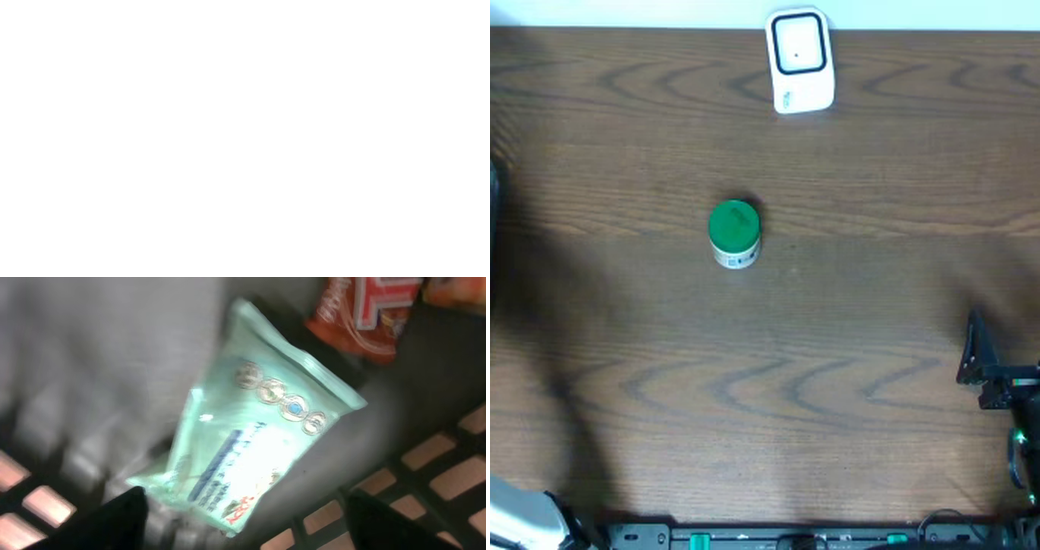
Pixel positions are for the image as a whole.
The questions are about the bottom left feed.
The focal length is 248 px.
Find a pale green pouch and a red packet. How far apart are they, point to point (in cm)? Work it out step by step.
Pale green pouch: at (250, 430), depth ≈ 13.3 cm
Red packet: at (364, 308), depth ≈ 12.1 cm
Offset in the image plane ≈ 8.3 cm
Depth offset = 13.3 − 12.1 = 1.2 cm
Total distance = √(offset in the image plane² + depth offset²) = √(8.3² + 1.2²) = 8.4 cm
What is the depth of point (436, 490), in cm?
12.2
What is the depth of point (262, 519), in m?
0.180
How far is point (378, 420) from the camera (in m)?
0.155
